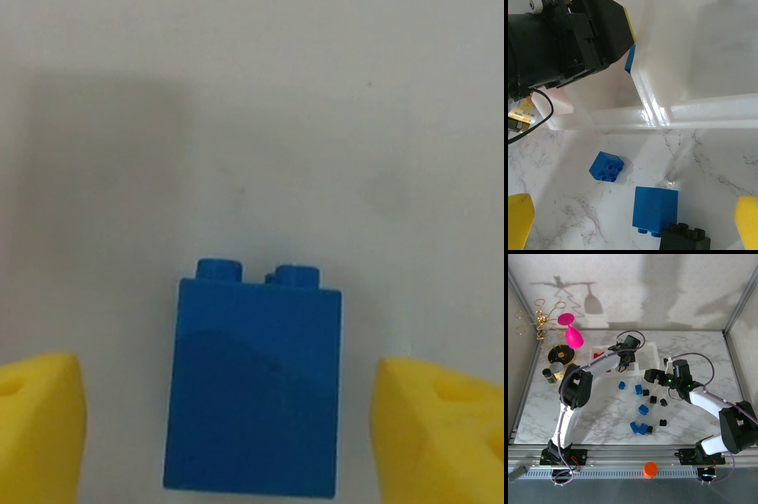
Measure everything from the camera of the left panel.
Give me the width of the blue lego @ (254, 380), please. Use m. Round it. 0.03 meters
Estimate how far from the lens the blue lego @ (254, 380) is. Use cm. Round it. 12 centimeters
